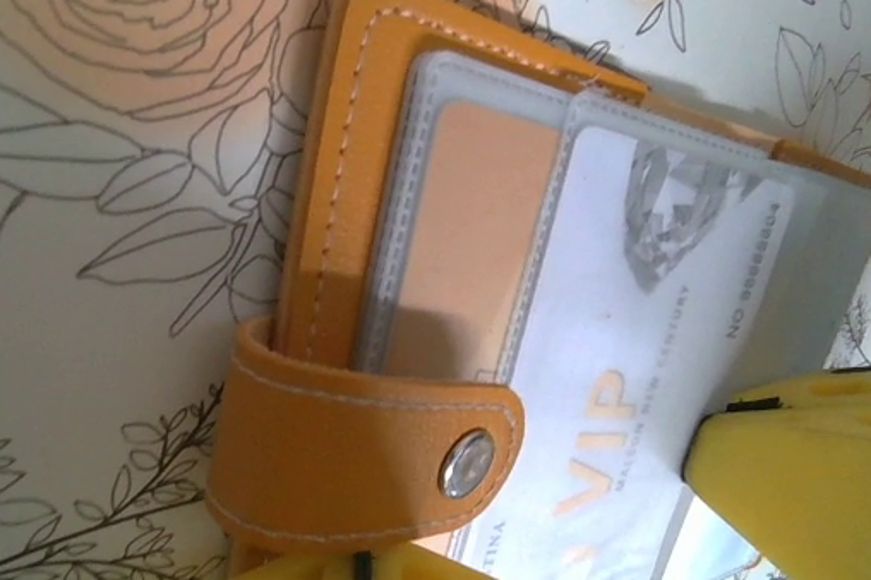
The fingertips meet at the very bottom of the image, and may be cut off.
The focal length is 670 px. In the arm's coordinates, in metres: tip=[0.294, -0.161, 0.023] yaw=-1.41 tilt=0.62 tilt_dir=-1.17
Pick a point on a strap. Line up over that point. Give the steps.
Strap: at (343, 457)
Where the gripper would land: (323, 536)
Error right in the picture ≈ -0.008 m, after correcting for the viewing angle (in raw pixels, the point is right of the landing spot)
Error up in the picture ≈ 0.026 m
Picture right, in the arm's axes = (cos(yaw), sin(yaw)) = (cos(-1.41), sin(-1.41)) = (0.160, -0.987)
Picture up, in the arm's axes = (-sin(yaw), cos(yaw)) = (0.987, 0.160)
Move = error right × picture right + error up × picture up = -0.008 × (0.160, -0.987) + 0.026 × (0.987, 0.160) = (0.024, 0.012) m
New position = tip + move = (0.294, -0.161) + (0.024, 0.012) = (0.318, -0.149) m
Length of the move = √(0.024² + 0.012²) = 0.027 m
Lined up already (within 0.02 m)? 0.027 ≥ 0.02, so no
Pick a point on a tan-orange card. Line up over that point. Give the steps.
Tan-orange card: at (453, 241)
Where the gripper would land: (323, 536)
Error right in the picture ≈ 0.015 m
Error up in the picture ≈ 0.045 m
Picture right, in the arm's axes = (cos(yaw), sin(yaw)) = (cos(-1.41), sin(-1.41)) = (0.160, -0.987)
Picture up, in the arm's axes = (-sin(yaw), cos(yaw)) = (0.987, 0.160)
Move = error right × picture right + error up × picture up = 0.015 × (0.160, -0.987) + 0.045 × (0.987, 0.160) = (0.047, -0.008) m
New position = tip + move = (0.294, -0.161) + (0.047, -0.008) = (0.341, -0.169) m
Length of the move = √(0.047² + (-0.008)²) = 0.048 m
Lined up already (within 0.02 m)? 0.048 ≥ 0.02, so no
